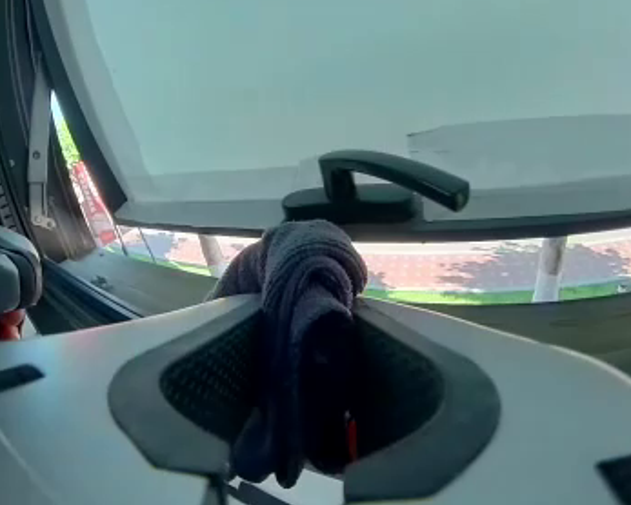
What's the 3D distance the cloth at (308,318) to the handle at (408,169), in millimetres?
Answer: approx 102mm
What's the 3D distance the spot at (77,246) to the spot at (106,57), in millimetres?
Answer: approx 305mm
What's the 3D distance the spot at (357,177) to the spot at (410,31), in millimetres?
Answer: approx 120mm
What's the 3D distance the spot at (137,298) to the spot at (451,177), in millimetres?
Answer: approx 303mm
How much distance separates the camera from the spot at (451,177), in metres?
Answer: It's roughly 0.133m from the lens.
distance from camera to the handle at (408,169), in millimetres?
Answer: Roughly 145mm.
